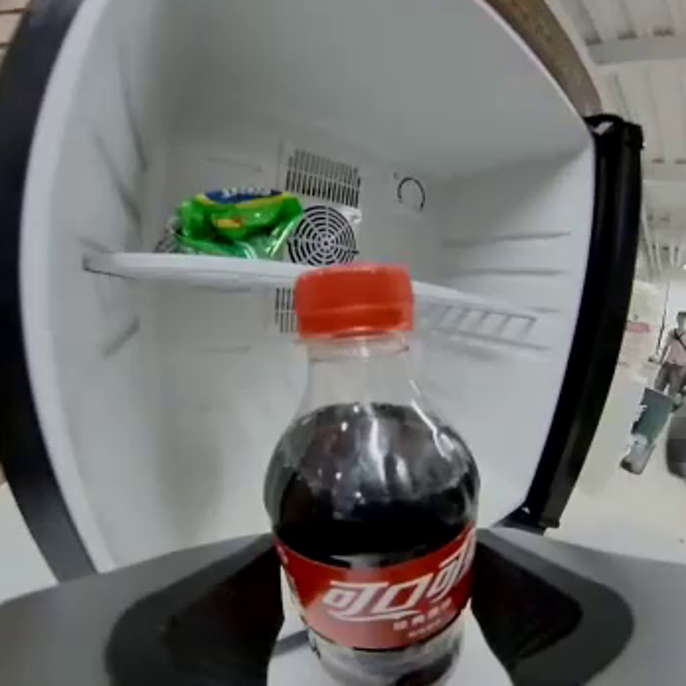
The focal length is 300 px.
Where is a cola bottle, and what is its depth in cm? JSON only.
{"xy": [370, 493], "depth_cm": 7.3}
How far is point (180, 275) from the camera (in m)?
0.12
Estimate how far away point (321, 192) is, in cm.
28.2
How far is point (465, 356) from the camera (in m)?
0.37
